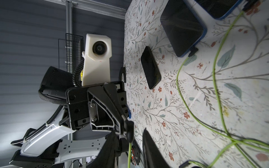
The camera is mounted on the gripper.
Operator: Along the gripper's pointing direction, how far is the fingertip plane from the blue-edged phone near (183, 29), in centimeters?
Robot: 17.6 centimeters
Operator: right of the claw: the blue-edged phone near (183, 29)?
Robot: Yes
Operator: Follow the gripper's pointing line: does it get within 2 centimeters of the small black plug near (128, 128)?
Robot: Yes
